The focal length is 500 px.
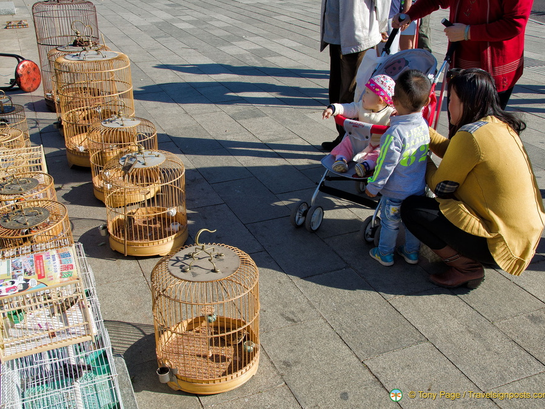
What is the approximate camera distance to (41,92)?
8.64m

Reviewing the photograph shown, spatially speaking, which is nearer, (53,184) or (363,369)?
(363,369)

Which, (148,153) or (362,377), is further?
(148,153)

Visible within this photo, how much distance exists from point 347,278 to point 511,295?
4.27 feet

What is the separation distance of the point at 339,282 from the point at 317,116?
13.3ft

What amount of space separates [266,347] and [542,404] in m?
1.76

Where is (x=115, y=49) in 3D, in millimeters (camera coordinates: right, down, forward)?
(-3555, -3513, 11276)

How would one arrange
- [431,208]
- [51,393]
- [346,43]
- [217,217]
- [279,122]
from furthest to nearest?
[279,122] > [346,43] > [217,217] > [431,208] > [51,393]

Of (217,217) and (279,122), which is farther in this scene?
(279,122)

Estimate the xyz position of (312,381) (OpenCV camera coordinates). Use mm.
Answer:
(258, 1143, 3235)

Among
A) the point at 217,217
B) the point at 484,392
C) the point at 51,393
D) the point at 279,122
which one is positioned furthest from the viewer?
the point at 279,122

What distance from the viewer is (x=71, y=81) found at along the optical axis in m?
7.05

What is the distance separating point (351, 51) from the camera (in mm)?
6014

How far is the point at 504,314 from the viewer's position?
12.5 ft

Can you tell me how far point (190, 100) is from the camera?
325 inches

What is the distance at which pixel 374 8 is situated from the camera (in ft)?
19.9

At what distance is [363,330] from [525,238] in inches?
52.2

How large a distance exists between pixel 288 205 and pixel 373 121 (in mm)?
1262

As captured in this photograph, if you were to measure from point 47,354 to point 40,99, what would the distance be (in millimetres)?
6387

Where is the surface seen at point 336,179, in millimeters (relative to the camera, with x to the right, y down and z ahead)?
(586, -226, 4600)

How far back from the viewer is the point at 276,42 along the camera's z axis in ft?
39.8

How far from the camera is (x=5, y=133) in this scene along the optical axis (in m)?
5.39

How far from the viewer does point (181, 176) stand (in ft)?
15.1
